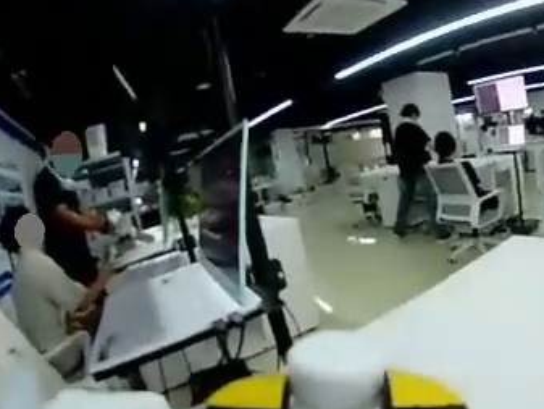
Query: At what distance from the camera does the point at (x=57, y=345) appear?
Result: 127.8 centimetres
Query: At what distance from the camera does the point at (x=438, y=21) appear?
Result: 330.6 centimetres
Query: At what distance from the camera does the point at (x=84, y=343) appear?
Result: 137.9 centimetres
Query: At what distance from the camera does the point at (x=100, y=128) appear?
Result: 420.2 centimetres
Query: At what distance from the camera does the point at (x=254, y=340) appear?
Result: 196.2 centimetres
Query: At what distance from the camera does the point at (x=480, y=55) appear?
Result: 434.4 centimetres
